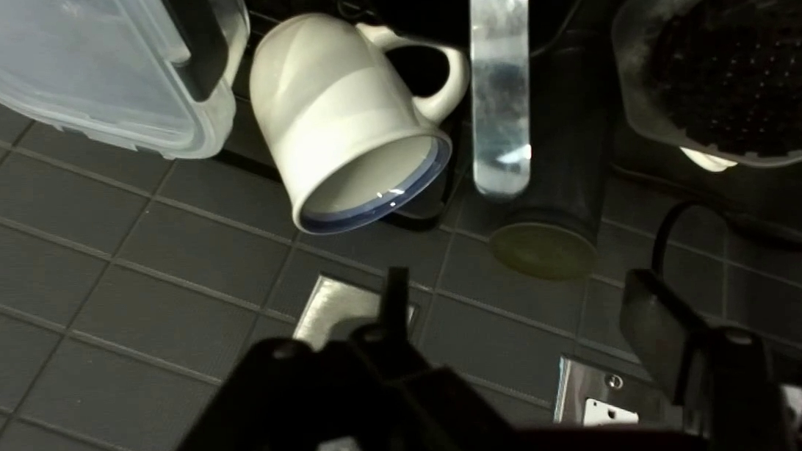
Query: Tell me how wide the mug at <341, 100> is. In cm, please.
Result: 10.6 cm.
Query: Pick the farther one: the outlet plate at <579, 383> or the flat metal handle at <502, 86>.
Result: The outlet plate.
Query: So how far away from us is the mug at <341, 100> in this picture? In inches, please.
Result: 10.0 in.
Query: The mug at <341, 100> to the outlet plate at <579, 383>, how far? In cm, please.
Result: 22.7 cm.
